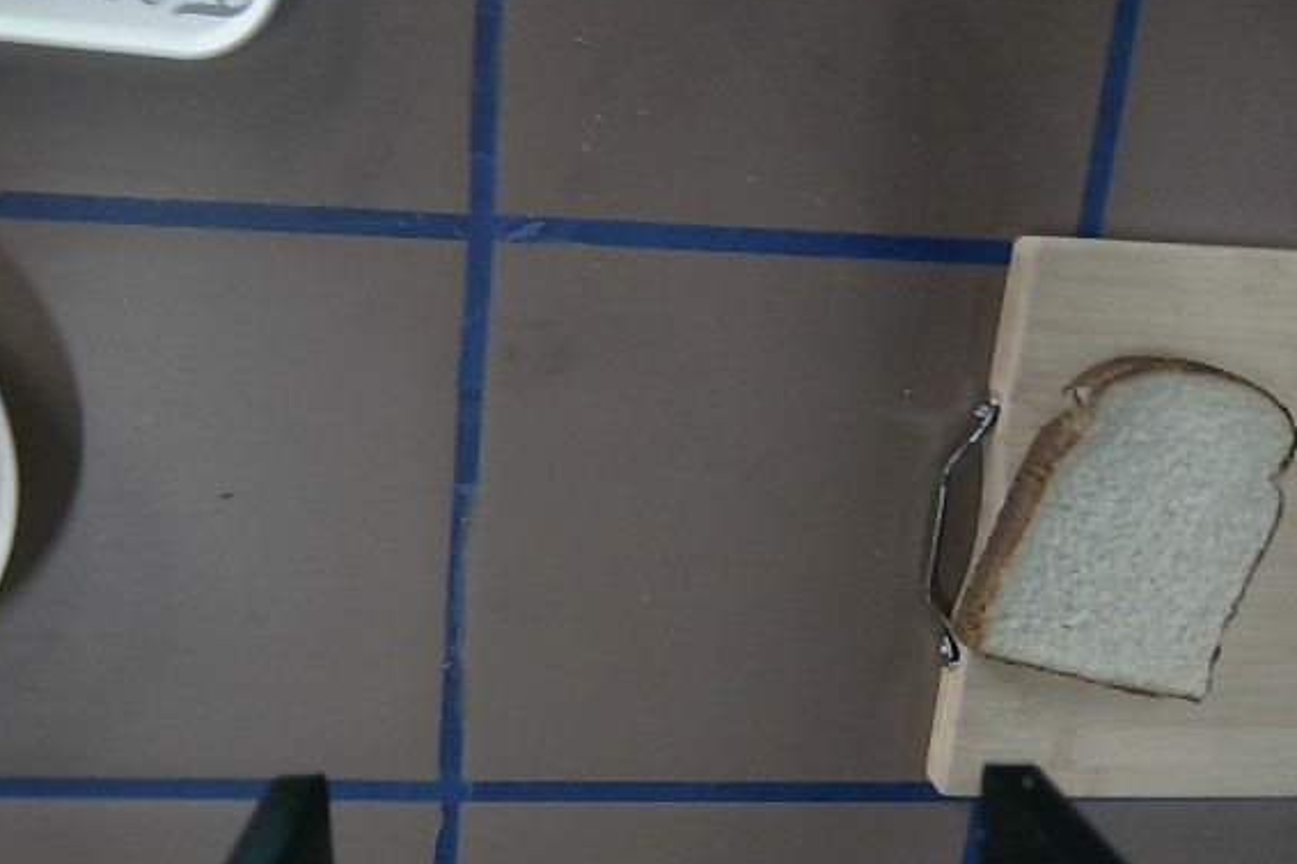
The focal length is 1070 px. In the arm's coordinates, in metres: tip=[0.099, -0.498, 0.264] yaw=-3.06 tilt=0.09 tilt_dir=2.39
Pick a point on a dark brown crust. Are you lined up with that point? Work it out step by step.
Dark brown crust: at (1071, 425)
Where the gripper would land: (556, 433)
Offset right in the picture ≈ 0.197 m
Offset up in the picture ≈ 0.001 m
Picture right, in the arm's axes = (cos(yaw), sin(yaw)) = (cos(-3.06), sin(-3.06)) = (-0.997, -0.082)
Picture up, in the arm's axes = (-sin(yaw), cos(yaw)) = (0.082, -0.997)
Move = offset right × picture right + offset up × picture up = 0.197 × (-0.997, -0.082) + 0.001 × (0.082, -0.997) = (-0.196, -0.017) m
New position = tip + move = (0.099, -0.498) + (-0.196, -0.017) = (-0.097, -0.515) m
Length of the move = √((-0.196)² + (-0.017)²) = 0.197 m
Lined up (within 0.02 m)? 0.197 ≥ 0.02, so no
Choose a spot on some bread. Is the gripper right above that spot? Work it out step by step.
Bread: at (1142, 509)
Where the gripper would land: (556, 433)
Offset right in the picture ≈ 0.228 m
Offset up in the picture ≈ -0.034 m
Picture right, in the arm's axes = (cos(yaw), sin(yaw)) = (cos(-3.06), sin(-3.06)) = (-0.997, -0.082)
Picture up, in the arm's axes = (-sin(yaw), cos(yaw)) = (0.082, -0.997)
Move = offset right × picture right + offset up × picture up = 0.228 × (-0.997, -0.082) + (-0.034) × (0.082, -0.997) = (-0.230, 0.015) m
New position = tip + move = (0.099, -0.498) + (-0.230, 0.015) = (-0.131, -0.483) m
Length of the move = √((-0.230)² + 0.015²) = 0.230 m
Lined up (within 0.02 m)? 0.230 ≥ 0.02, so no
